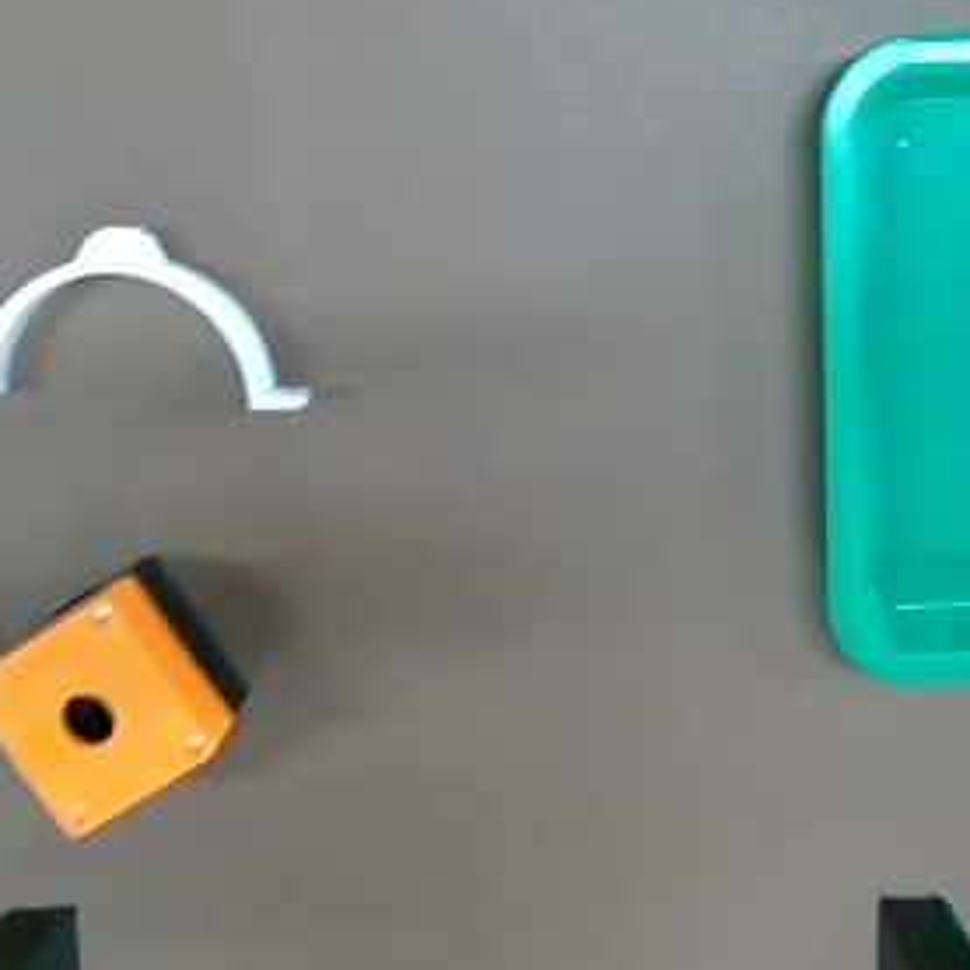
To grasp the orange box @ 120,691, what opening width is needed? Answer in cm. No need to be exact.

approximately 9 centimetres

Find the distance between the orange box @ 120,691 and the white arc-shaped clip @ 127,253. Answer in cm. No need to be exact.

approximately 18 centimetres

